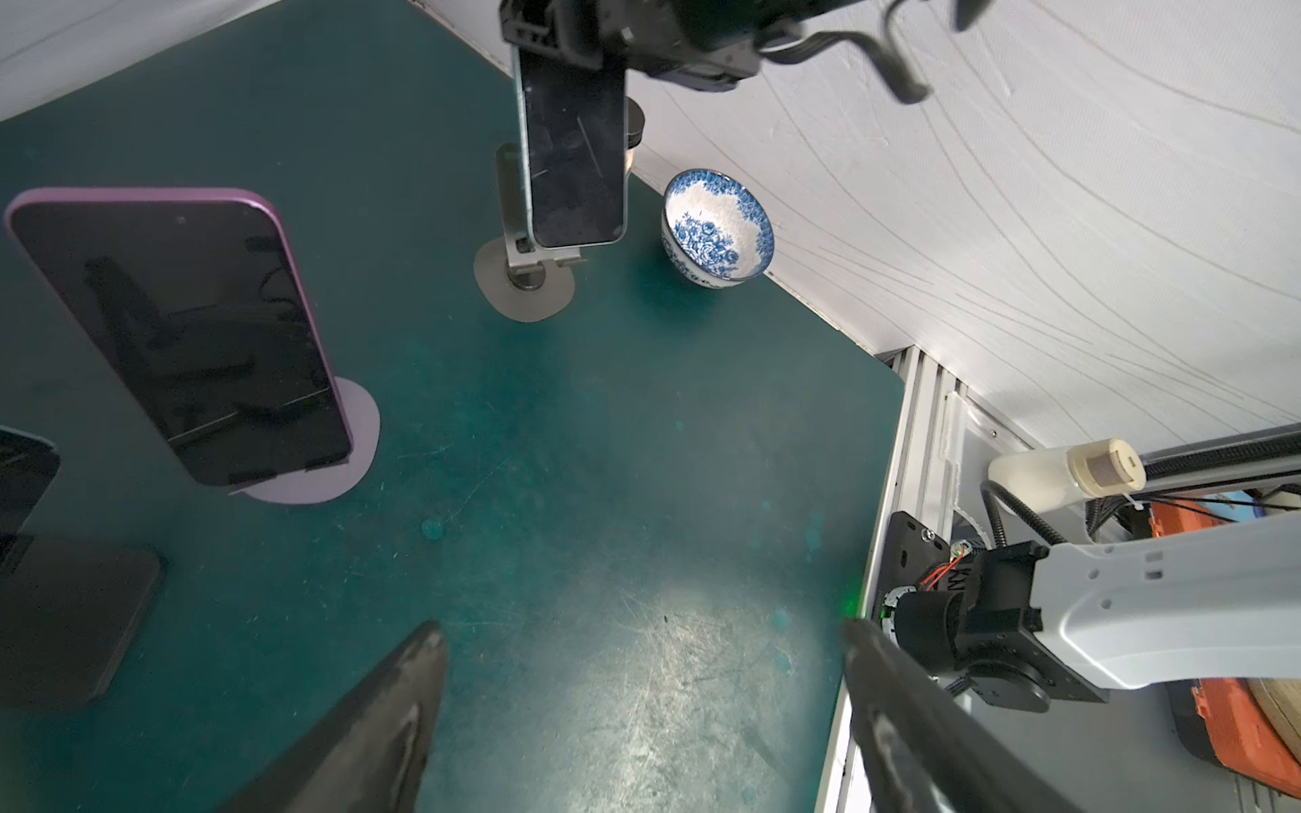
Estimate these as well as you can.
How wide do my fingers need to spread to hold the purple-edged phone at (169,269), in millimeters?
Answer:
85 mm
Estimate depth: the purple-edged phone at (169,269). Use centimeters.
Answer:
17.0 cm
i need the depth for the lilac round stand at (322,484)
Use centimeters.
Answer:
29.6 cm
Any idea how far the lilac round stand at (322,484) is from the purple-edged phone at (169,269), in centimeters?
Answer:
16.4 cm
